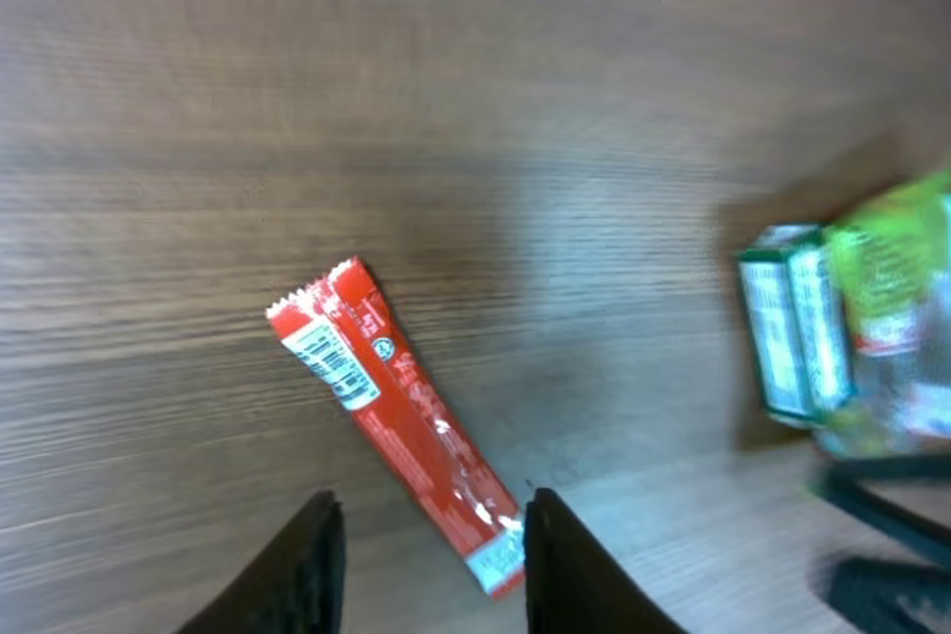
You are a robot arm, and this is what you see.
To get my fingers lined up with the small green-edged cardboard box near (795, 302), which way and how far do I move sideways?
A. left: 6 in
B. right: 6 in
B
pointing line of jaws within 0.9 in of the red stick packet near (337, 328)
A. No
B. Yes
A
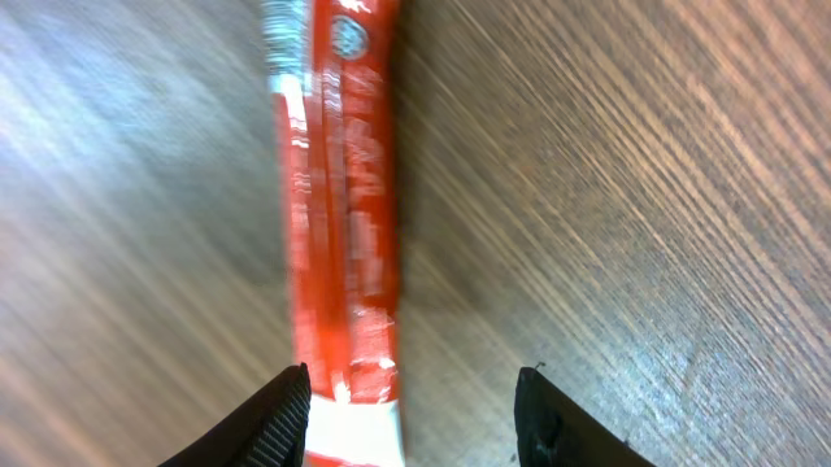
pointing line of jaws within 1 in of the red stick packet
A. Yes
B. No
B
